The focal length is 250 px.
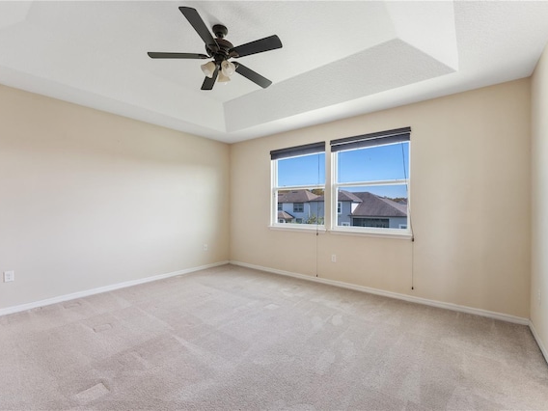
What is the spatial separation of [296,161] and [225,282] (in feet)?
7.81

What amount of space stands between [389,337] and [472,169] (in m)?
2.07

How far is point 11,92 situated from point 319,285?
4.58 metres

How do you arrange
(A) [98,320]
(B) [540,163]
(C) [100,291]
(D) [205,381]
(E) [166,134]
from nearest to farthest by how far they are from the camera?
(D) [205,381] < (B) [540,163] < (A) [98,320] < (C) [100,291] < (E) [166,134]

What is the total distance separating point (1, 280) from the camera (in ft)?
9.43

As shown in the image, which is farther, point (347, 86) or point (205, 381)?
point (347, 86)

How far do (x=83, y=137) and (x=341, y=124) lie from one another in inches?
142

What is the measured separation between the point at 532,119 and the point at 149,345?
4234mm

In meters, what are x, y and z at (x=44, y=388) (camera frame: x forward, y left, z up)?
(1.70, 1.51, -1.21)

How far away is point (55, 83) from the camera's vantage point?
110 inches

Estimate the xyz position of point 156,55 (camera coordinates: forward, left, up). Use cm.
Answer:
(218, 100, 129)

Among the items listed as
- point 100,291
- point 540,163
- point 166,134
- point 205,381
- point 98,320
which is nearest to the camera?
point 205,381

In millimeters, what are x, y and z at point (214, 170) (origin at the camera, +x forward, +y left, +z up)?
(5085, 1179, 706)

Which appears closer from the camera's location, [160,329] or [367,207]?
[160,329]

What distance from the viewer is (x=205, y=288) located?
146 inches

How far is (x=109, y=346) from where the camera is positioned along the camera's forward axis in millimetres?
2204

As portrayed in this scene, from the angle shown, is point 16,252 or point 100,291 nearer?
point 16,252

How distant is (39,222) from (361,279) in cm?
421

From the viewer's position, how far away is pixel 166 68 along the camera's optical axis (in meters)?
3.08

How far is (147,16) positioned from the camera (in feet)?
7.33

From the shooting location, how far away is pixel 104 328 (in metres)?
2.53

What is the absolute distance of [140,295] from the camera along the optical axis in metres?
3.43

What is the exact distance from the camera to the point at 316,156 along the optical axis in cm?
421
